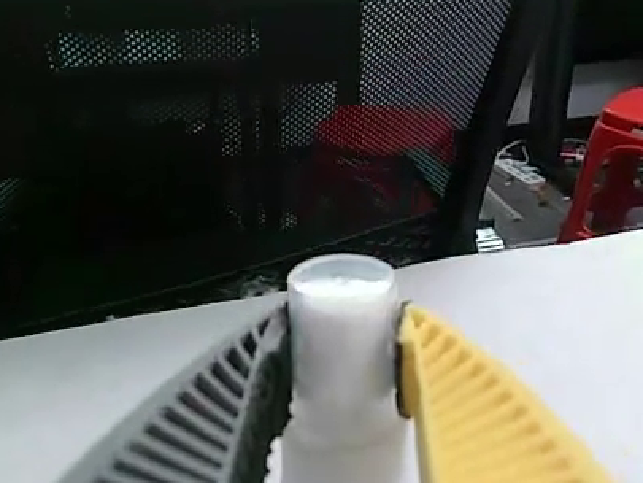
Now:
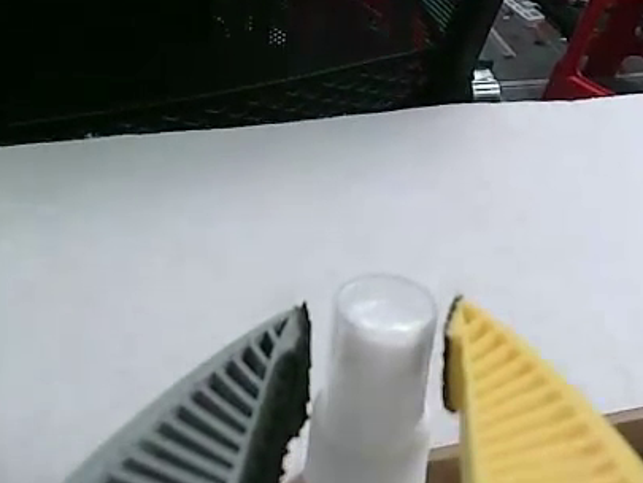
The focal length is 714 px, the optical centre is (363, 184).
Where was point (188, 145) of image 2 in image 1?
[208, 321]
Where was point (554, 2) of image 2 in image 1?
[552, 164]
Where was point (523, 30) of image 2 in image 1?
[526, 194]
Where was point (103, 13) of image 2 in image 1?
[126, 210]
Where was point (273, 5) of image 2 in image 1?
[282, 186]
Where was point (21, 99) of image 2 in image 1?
[49, 298]
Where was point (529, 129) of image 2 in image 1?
[533, 274]
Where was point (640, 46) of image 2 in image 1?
[642, 197]
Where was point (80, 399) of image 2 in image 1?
out of view
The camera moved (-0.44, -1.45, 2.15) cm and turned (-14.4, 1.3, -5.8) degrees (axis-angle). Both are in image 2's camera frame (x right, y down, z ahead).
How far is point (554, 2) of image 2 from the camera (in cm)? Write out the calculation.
In image 1: (552, 164)
Lens distortion: small
Without the rotation = (552, 164) rotated by (14.4, -1.3, 5.8) degrees = (552, 0)
Parallax in x = 552 - 554 = -2 px, too small to triangulate
Estimated depth ~ 209.6 cm
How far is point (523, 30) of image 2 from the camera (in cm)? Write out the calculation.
In image 1: (526, 194)
Lens distortion: small
Without the rotation = (526, 194) rotated by (14.4, -1.3, 5.8) degrees = (520, 28)
Parallax in x = 520 - 523 = -3 px, too small to triangulate
Estimated depth ~ 205.6 cm
